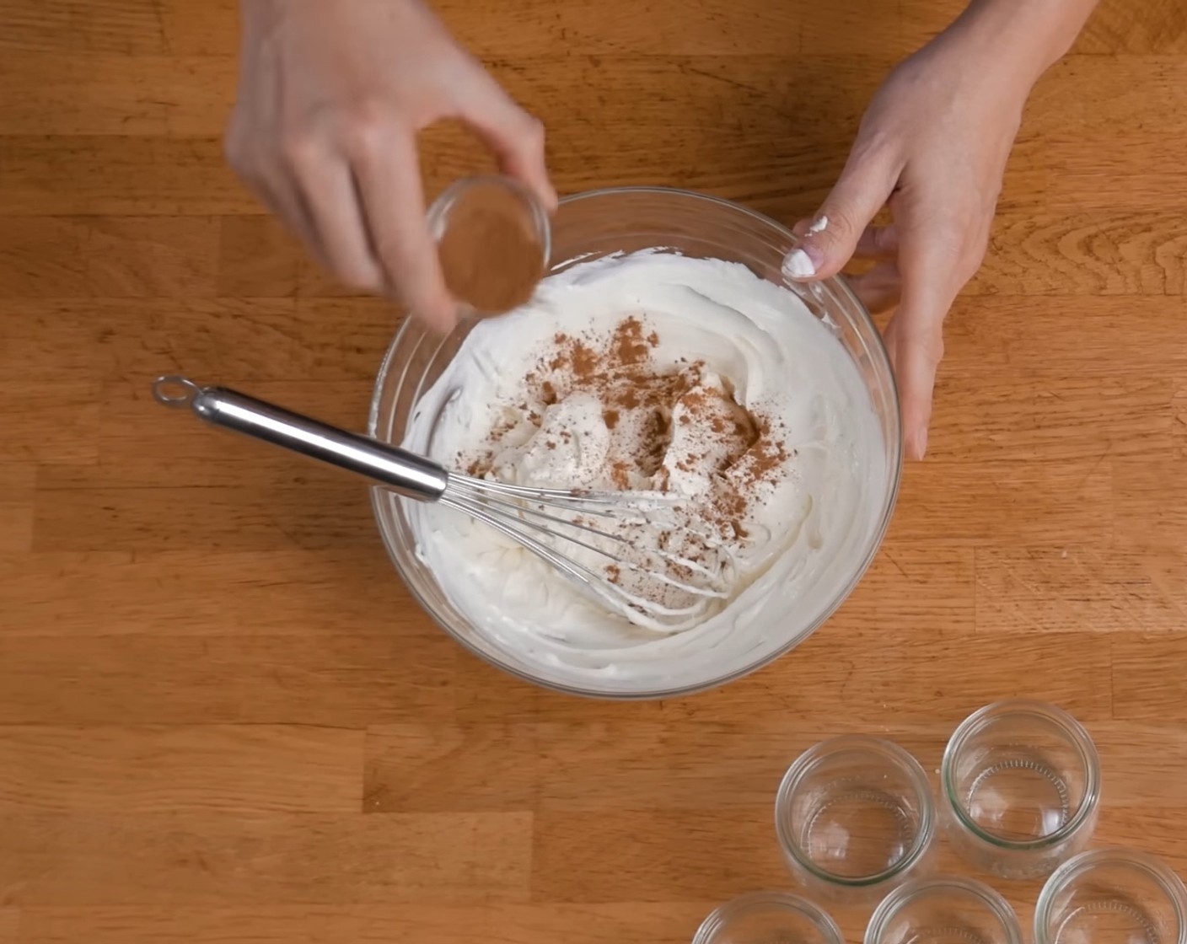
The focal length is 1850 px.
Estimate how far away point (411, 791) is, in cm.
82.6
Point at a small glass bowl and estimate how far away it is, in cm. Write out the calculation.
Location: (1021, 789)
Edges: (1012, 876), (1028, 703)
Size in pixels = sqrt((1028 - 1012)**2 + (876 - 703)**2) = 174 px
Actual size ~ 7.7 cm
Depth = focal length * actual size / size in pixels = 1850 * 7.7 / 174 = 81.9 cm
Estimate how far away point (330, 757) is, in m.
0.831
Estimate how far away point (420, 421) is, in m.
0.847
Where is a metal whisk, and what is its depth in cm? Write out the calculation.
Location: (508, 508)
Edges: (157, 380), (722, 589)
Size in pixels = sqrt((722 - 157)**2 + (589 - 380)**2) = 602 px
Actual size ~ 26.3 cm
Depth = focal length * actual size / size in pixels = 1850 * 26.3 / 602 = 80.8 cm
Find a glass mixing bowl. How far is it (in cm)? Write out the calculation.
Location: (686, 238)
Edges: (547, 686), (750, 212)
Size in pixels = sqrt((750 - 547)**2 + (686 - 212)**2) = 516 px
Actual size ~ 22.7 cm
Depth = focal length * actual size / size in pixels = 1850 * 22.7 / 516 = 81.4 cm
